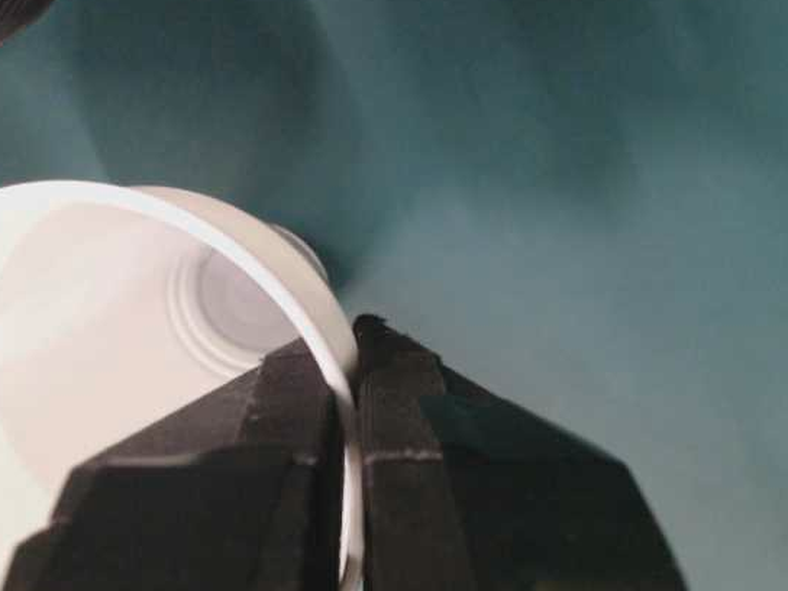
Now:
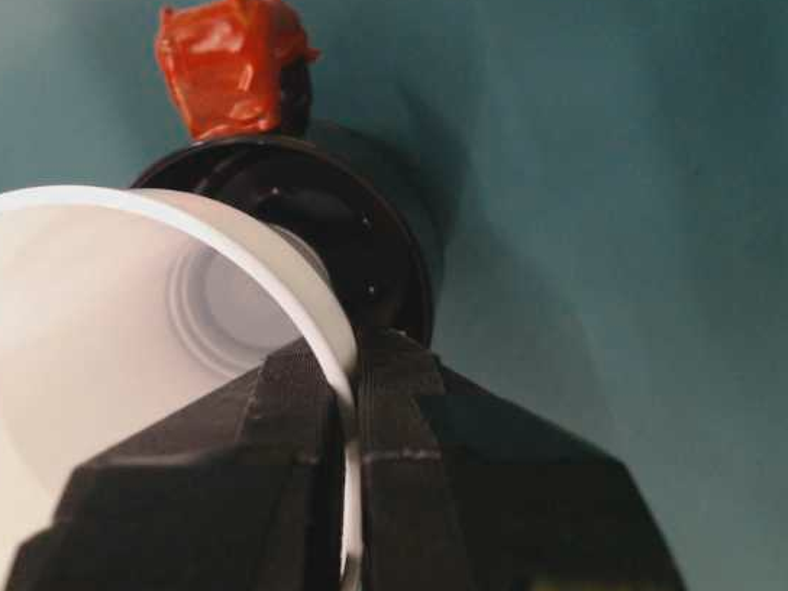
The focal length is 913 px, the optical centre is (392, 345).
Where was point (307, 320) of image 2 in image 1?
moved
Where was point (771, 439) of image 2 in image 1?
[579, 85]
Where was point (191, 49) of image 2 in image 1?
out of view
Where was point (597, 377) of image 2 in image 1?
[331, 20]
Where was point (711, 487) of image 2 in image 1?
[509, 165]
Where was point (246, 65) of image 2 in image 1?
out of view
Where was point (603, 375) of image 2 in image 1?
[338, 17]
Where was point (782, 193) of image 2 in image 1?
out of view
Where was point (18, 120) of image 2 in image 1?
out of view
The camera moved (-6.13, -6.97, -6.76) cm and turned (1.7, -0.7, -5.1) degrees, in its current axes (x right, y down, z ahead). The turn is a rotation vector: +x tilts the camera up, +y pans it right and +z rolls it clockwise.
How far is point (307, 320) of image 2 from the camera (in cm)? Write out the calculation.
Same point in image 1: it moved, so can't triangulate
Estimated depth ≈ 10.4 cm
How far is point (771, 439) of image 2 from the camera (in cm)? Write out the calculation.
Same point in image 1: (579, 85)
Lens distortion: small
Without the rotation = (579, 85) rotated by (-1.7, 0.7, 5.1) degrees = (610, 131)
Parallax in y = 131 - 439 = -308 px
Pixels from centre = 131 - 345 = -214 px
Depth = (focal length × move down - pixels from centre × move ahead) / parallax = (913 × (-6.97) - (-214) × (-6.76)) / (-308) = (-6363.61 - 1446.64) / (-308) = -7810.25 / (-308) = 25.4 cm
